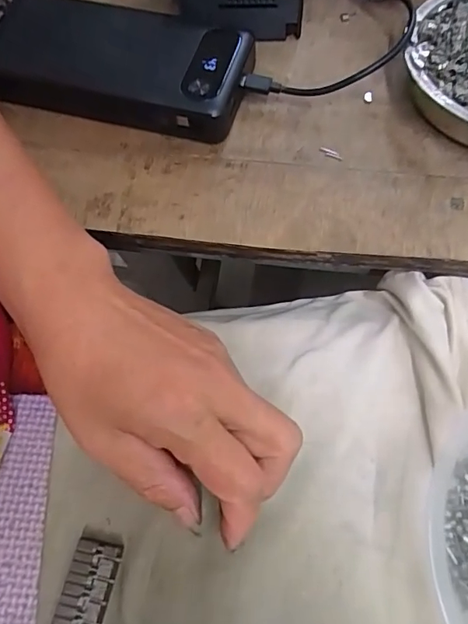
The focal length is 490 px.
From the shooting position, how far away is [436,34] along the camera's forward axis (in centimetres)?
26.5

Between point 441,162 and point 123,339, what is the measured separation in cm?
19.6

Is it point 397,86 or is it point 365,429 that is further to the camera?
point 397,86

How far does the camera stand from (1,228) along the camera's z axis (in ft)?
0.708

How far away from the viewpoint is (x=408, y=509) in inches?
8.93

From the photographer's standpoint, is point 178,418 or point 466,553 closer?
point 178,418

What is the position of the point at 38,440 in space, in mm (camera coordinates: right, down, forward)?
(-96, 62, 249)

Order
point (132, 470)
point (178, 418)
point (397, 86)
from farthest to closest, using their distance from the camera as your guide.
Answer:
point (397, 86) > point (132, 470) > point (178, 418)

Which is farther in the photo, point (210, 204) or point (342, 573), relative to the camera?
point (210, 204)

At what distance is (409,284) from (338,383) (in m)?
0.065

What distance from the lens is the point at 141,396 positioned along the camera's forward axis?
18.1 centimetres

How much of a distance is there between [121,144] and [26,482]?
0.185 metres

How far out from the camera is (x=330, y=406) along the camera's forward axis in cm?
23.8

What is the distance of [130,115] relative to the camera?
0.891 ft

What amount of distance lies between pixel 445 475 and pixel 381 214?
131mm

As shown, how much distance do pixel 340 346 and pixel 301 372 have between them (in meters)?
0.026

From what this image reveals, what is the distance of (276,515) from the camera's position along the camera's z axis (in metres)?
0.223

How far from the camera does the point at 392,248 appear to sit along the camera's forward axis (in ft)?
0.794

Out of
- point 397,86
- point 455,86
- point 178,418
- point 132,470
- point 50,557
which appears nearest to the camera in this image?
point 178,418

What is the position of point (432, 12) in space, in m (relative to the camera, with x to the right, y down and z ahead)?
(0.116, -0.176, 0.268)

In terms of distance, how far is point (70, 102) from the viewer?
0.279 m

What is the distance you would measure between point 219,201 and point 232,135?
4.8 centimetres

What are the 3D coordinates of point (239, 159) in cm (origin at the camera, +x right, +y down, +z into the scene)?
(0.3, -8.7, 27.0)
